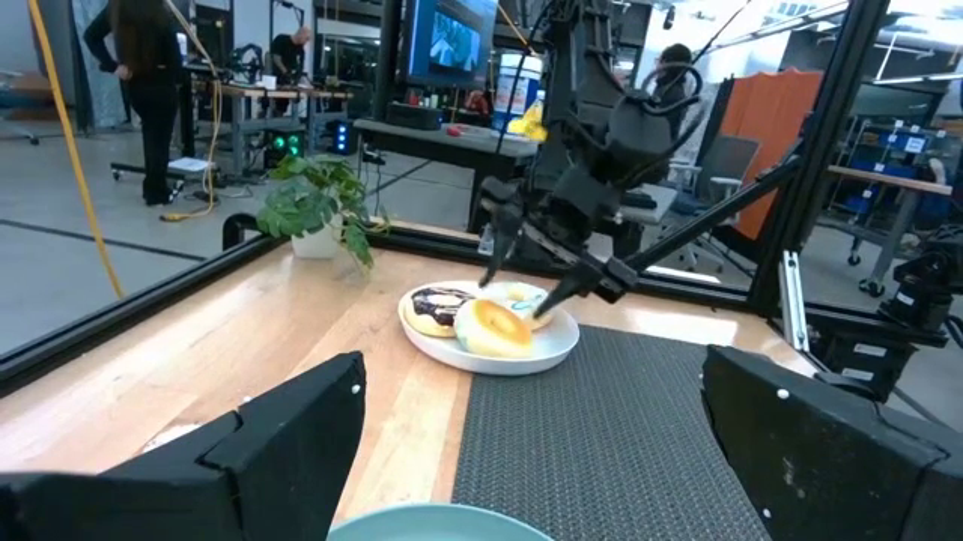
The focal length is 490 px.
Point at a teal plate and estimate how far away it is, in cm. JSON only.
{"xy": [426, 516], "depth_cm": 28.0}
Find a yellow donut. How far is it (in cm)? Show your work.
Pixel: (492, 332)
Edges: (454, 322), (531, 335)
Span in the image = sqrt((531 - 454)^2 + (335 - 322)^2) = 78 px
Real span ≈ 7.8 cm
Depth = focal length * real span / span in the image = 490 * 7.8 / 78 = 49.0 cm
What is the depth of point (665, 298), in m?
0.742
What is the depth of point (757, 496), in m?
0.087
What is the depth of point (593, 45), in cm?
58.5
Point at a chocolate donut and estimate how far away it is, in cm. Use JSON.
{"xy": [432, 305], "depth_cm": 51.5}
